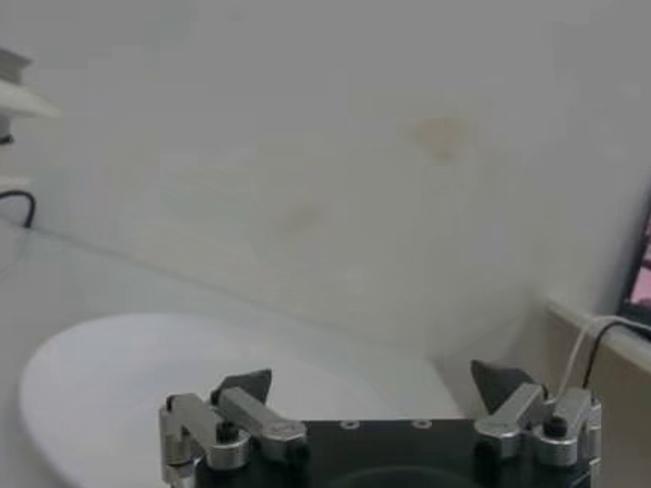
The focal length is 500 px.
(1) Judge whether the spot at pixel column 123, row 117 lies more than 20 inches away from the camera. Write 1 for yes and 0 for no.
Solution: 1
(2) Depth to the spot at pixel column 639, row 141, please. (in inches)
Solution: 29.1 inches
(3) Using depth, how far is the spot at pixel column 348, row 145 from the spot at pixel column 278, row 198 (inches)?
Solution: 5.0 inches
(4) Given the spot at pixel column 52, row 194 and the spot at pixel column 410, row 401, return the one farther from the camera.
Solution: the spot at pixel column 52, row 194
(5) Estimate depth: the spot at pixel column 127, row 259. (in inches)
Solution: 28.5 inches
